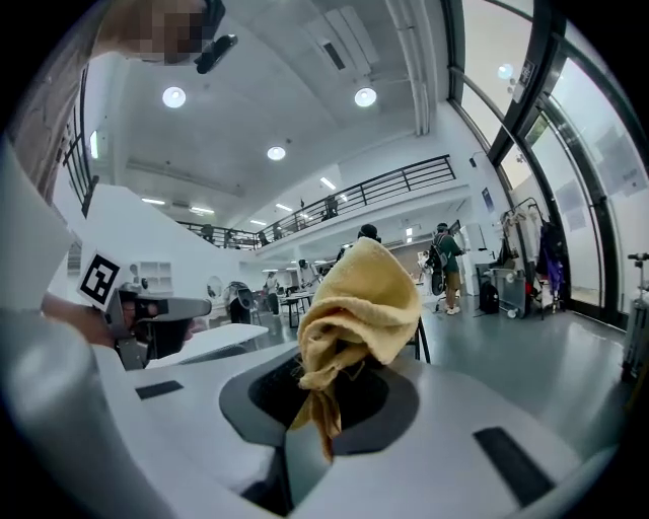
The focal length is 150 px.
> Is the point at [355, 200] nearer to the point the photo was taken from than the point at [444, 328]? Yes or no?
No.
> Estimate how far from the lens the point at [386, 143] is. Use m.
It's about 3.96 metres away.
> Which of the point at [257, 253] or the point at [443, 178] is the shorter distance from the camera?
It's the point at [443, 178].
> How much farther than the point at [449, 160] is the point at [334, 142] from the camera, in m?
The point at [334, 142] is farther by 1.39 metres.
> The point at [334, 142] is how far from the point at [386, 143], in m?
1.78 metres
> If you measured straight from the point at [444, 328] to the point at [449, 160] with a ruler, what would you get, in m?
4.39 metres or so.
